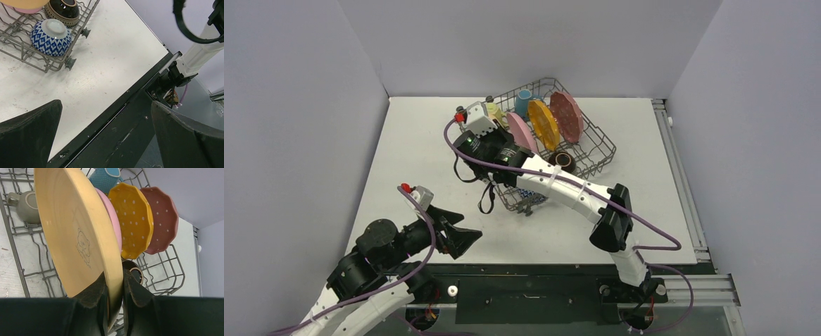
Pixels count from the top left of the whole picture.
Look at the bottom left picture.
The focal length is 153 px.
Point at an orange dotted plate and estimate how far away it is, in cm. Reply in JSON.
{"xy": [133, 220], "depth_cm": 38.4}
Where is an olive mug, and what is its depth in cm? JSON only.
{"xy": [29, 207], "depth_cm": 32.0}
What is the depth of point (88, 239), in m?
0.165
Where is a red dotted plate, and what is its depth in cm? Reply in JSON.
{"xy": [161, 220], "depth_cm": 42.9}
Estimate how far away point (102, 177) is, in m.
0.409
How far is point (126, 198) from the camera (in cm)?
38.4
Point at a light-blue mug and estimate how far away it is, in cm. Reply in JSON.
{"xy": [106, 176], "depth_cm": 40.3}
